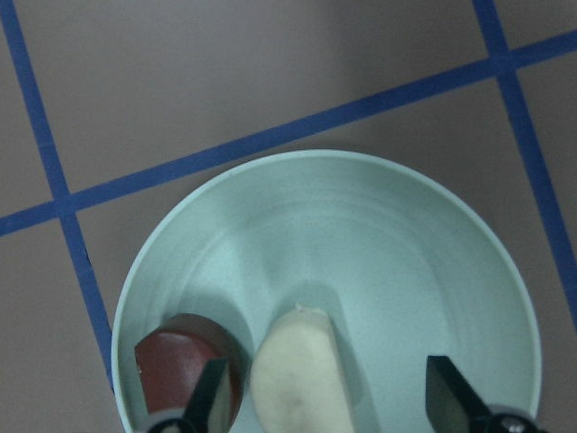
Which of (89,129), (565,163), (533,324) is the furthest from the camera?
(89,129)

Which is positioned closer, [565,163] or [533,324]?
[533,324]

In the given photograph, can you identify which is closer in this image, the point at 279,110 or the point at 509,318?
the point at 509,318

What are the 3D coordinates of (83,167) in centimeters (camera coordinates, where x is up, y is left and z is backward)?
(2.6, 11.0, -23.5)

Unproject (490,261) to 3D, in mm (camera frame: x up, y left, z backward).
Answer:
(-21, -93, -198)

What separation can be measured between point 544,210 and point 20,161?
27.6cm

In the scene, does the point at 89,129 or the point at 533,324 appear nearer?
the point at 533,324

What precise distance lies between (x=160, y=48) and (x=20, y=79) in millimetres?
80

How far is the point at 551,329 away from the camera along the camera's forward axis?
21.5 centimetres

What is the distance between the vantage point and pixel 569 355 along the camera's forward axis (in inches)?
8.43

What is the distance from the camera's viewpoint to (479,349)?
210 mm

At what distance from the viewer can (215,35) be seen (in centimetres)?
22.6

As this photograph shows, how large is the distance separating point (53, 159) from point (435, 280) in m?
0.21

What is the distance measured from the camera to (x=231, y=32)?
22.6 centimetres

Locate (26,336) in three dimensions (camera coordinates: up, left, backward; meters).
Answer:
(-0.067, 0.145, -0.240)

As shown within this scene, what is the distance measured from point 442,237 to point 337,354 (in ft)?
0.25

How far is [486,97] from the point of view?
21.5cm

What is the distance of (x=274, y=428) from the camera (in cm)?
18.8

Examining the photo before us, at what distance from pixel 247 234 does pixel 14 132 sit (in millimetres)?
141

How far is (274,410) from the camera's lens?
18.7 cm

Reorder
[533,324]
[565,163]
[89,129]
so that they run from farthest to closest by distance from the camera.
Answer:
[89,129] → [565,163] → [533,324]

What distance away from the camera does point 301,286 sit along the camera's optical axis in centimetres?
22.3

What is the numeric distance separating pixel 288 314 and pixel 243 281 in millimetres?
34
